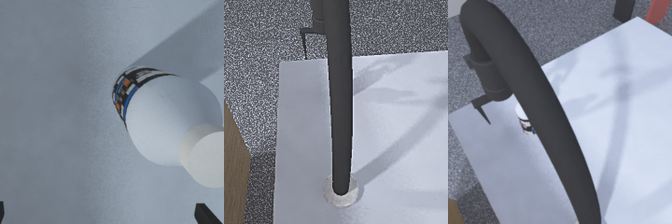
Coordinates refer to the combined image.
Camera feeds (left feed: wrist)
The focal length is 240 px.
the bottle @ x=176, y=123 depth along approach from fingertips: 2 cm
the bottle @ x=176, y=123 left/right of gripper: Right
